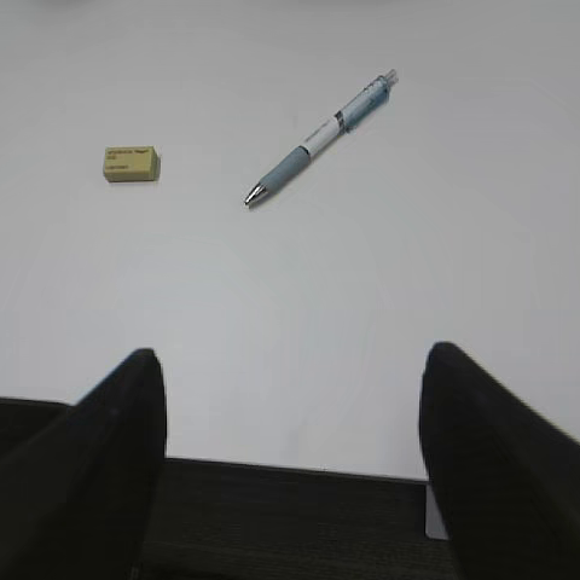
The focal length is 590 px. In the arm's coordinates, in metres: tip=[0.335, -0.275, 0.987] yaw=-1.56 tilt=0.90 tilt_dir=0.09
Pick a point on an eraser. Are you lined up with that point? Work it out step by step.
Eraser: at (127, 163)
Spot straight below the gripper: (343, 551)
Error right in the picture: about -0.122 m
Error up in the picture: about 0.206 m
Picture right, in the arm's axes = (cos(yaw), sin(yaw)) = (cos(-1.56), sin(-1.56)) = (0.011, -1.000)
Picture up, in the arm's axes = (-sin(yaw), cos(yaw)) = (1.000, 0.011)
Move = error right * picture right + error up * picture up = -0.122 * (0.011, -1.000) + 0.206 * (1.000, 0.011) = (0.205, 0.124) m
Goal = tip + move = (0.335, -0.275) + (0.205, 0.124) = (0.540, -0.151) m
Length of the move = sqrt(0.205^2 + 0.124^2) = 0.240 m
Lined up (within 0.02 m)? 0.240 >= 0.02, so no
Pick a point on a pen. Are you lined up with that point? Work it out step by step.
Pen: at (375, 96)
Spot straight below the gripper: (343, 551)
Error right in the picture: about 0.042 m
Error up in the picture: about 0.256 m
Picture right, in the arm's axes = (cos(yaw), sin(yaw)) = (cos(-1.56), sin(-1.56)) = (0.011, -1.000)
Picture up, in the arm's axes = (-sin(yaw), cos(yaw)) = (1.000, 0.011)
Move = error right * picture right + error up * picture up = 0.042 * (0.011, -1.000) + 0.256 * (1.000, 0.011) = (0.256, -0.039) m
Goal = tip + move = (0.335, -0.275) + (0.256, -0.039) = (0.591, -0.314) m
Length of the move = sqrt(0.256^2 + (-0.039)^2) = 0.259 m
Lined up (within 0.02 m)? 0.259 >= 0.02, so no
